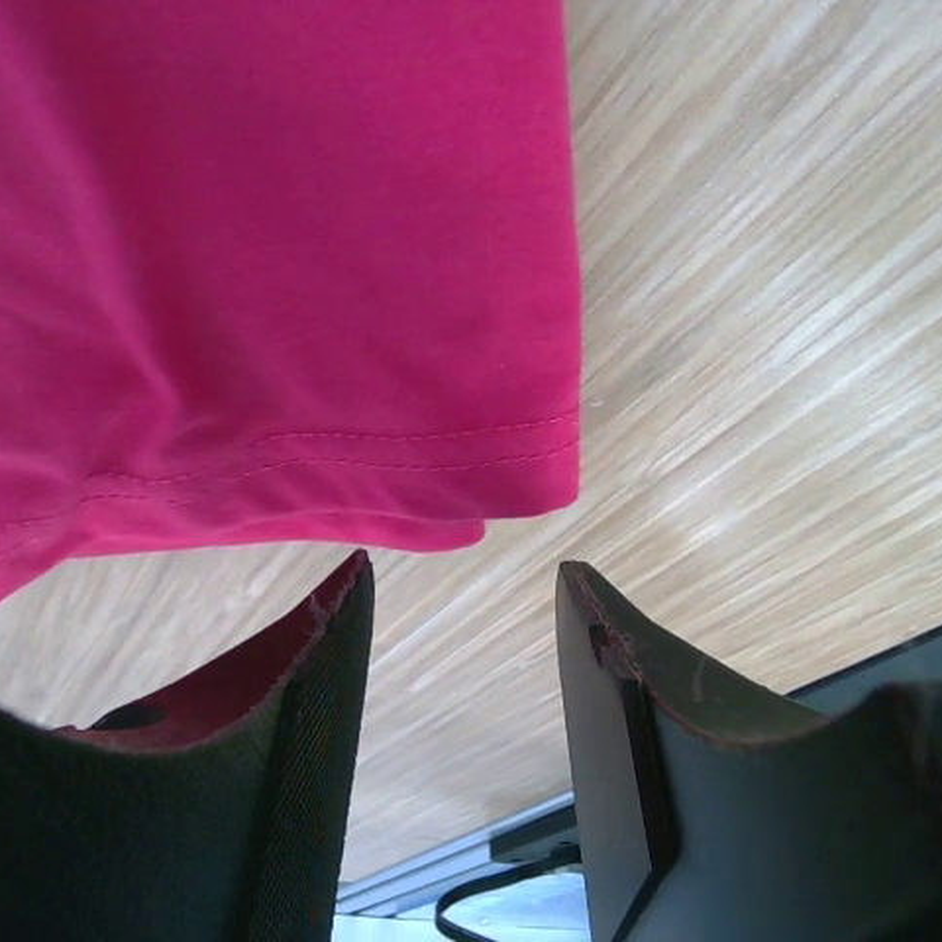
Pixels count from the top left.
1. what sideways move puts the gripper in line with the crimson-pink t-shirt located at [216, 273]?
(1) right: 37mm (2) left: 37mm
2
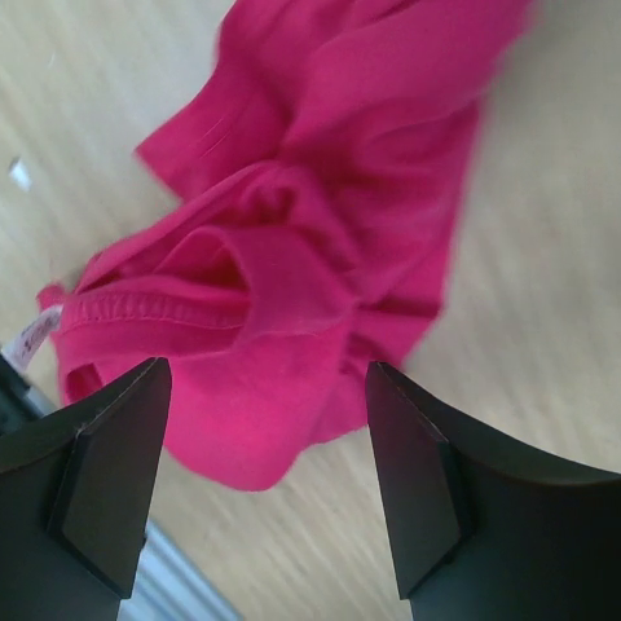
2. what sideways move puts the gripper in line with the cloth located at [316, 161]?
right: 20mm
